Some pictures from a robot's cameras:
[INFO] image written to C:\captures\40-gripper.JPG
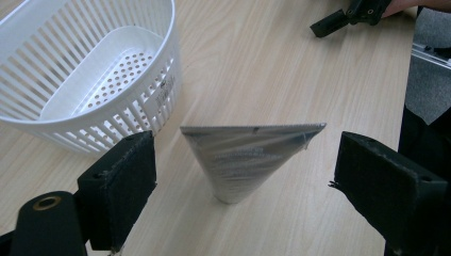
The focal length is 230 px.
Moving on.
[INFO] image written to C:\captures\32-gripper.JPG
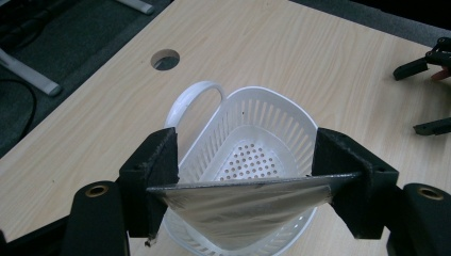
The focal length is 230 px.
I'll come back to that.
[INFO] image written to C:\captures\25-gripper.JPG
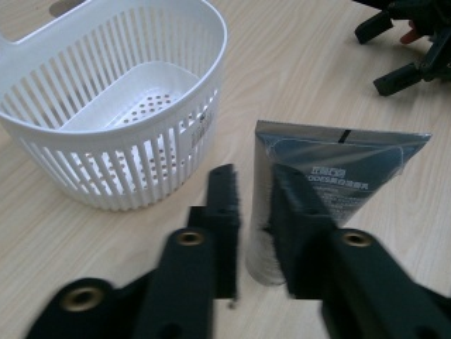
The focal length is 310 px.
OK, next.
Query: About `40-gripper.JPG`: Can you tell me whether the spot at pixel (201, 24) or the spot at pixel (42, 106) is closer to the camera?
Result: The spot at pixel (42, 106)
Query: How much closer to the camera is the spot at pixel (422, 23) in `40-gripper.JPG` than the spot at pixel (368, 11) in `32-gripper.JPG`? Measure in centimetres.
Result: 24.3 cm
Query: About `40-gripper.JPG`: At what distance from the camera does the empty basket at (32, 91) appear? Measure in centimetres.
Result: Roughly 20.0 cm
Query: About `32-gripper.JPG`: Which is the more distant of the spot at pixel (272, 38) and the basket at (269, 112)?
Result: The spot at pixel (272, 38)
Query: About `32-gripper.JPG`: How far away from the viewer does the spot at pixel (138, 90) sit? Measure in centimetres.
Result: Roughly 36.2 cm
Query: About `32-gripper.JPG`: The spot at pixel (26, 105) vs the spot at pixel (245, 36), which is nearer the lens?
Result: The spot at pixel (245, 36)
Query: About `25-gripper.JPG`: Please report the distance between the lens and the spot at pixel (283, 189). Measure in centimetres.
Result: Roughly 8.7 cm
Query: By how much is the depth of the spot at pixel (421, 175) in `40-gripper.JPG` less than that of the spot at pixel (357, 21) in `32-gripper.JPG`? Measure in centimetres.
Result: 137.2 cm
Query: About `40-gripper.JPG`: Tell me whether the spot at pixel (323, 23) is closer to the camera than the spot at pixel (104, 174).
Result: No
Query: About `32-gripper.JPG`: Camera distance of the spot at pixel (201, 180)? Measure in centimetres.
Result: Roughly 26.5 cm
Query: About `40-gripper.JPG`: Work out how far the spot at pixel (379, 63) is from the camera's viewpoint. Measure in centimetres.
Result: Roughly 30.1 cm
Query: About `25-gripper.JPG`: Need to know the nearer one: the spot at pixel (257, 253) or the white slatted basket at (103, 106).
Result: The spot at pixel (257, 253)
